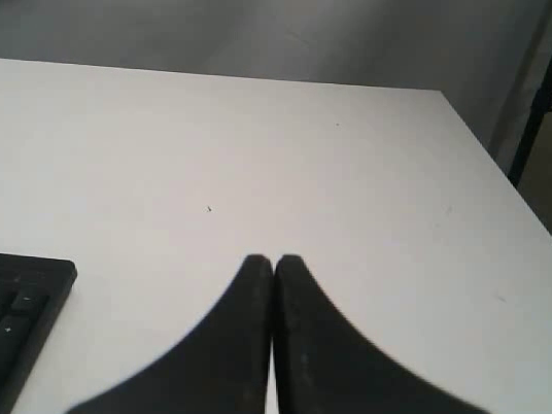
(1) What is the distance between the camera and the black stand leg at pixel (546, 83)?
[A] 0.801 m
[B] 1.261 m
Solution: A
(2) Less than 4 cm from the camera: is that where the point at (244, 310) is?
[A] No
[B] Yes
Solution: A
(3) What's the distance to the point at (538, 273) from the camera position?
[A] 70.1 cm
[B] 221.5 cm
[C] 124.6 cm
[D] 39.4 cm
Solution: D
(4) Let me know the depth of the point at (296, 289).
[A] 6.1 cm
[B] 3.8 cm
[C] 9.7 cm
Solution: C
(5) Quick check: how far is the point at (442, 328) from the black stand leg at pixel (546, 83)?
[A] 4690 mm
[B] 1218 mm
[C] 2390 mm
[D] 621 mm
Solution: D
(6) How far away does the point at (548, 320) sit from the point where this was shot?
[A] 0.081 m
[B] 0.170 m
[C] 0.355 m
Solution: C
